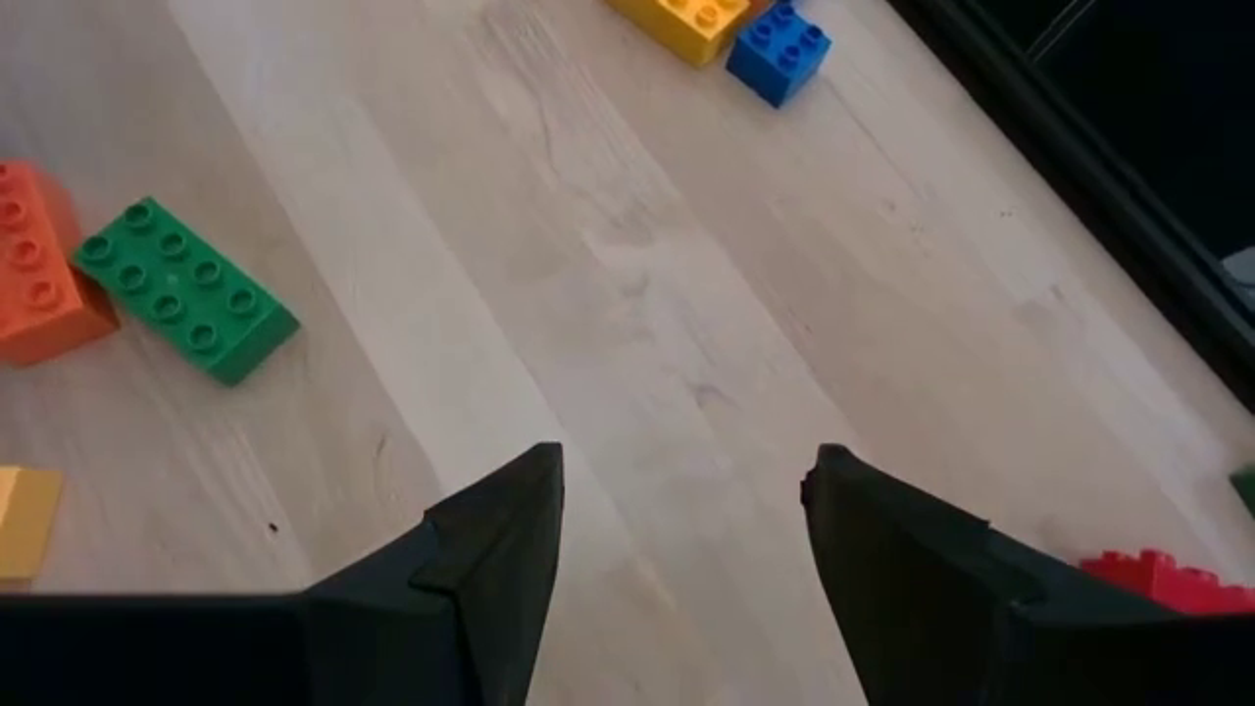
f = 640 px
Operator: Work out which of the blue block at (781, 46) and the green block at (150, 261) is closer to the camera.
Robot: The green block
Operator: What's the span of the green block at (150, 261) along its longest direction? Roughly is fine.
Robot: 68 mm
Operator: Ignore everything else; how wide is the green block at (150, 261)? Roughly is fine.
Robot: 31 mm
